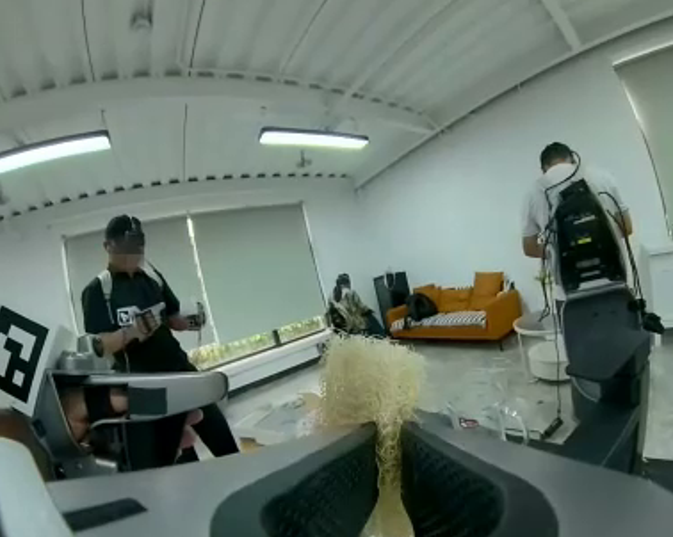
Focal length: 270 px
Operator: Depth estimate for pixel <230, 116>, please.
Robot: About 2497 mm
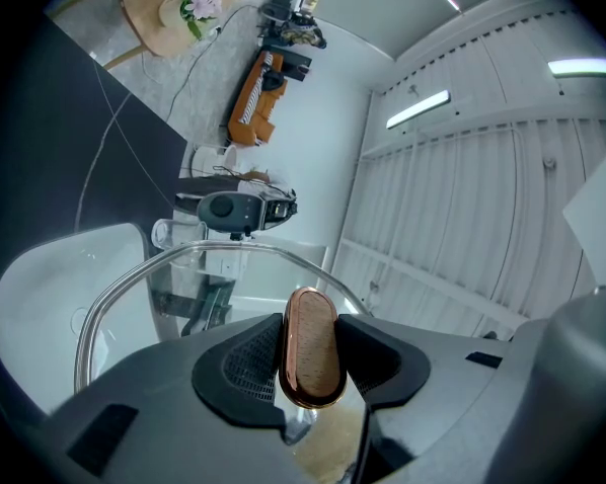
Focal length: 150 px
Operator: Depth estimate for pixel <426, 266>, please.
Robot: About 1576 mm
